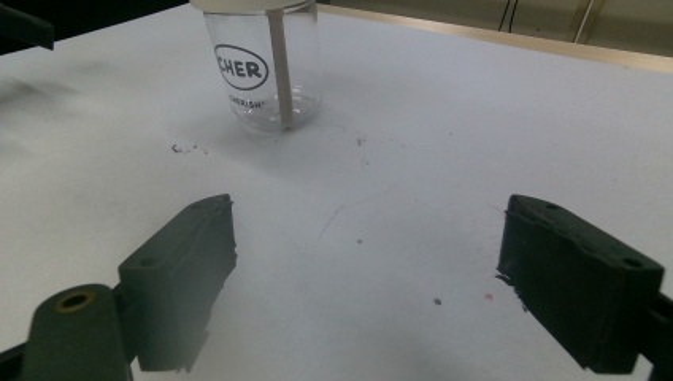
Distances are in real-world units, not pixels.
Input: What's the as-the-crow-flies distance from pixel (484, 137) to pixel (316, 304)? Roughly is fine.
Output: 16cm
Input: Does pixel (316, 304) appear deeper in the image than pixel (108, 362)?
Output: yes
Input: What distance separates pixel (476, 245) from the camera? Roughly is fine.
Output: 17cm
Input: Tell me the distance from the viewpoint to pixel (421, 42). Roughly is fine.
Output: 37cm
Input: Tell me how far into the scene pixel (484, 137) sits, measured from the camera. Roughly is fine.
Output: 23cm
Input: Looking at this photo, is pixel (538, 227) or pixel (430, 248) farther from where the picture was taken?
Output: pixel (430, 248)
